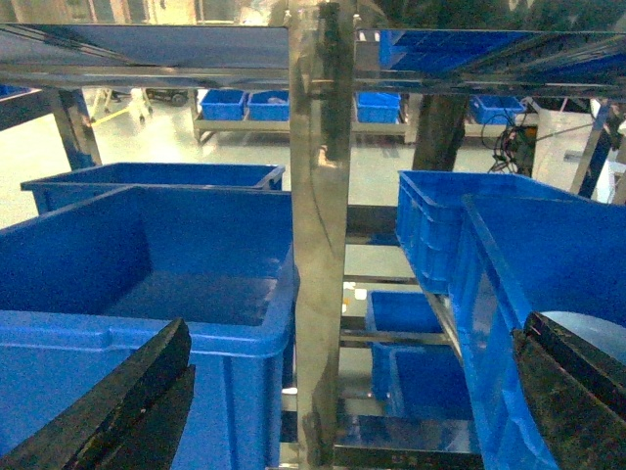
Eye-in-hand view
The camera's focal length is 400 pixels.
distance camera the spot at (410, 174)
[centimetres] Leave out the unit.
107
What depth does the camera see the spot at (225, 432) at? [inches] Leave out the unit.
12
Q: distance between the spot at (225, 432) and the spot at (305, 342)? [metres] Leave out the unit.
0.09
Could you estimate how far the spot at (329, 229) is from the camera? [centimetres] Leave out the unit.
28
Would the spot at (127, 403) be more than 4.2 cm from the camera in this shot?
Yes.
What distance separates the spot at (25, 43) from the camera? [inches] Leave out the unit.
13
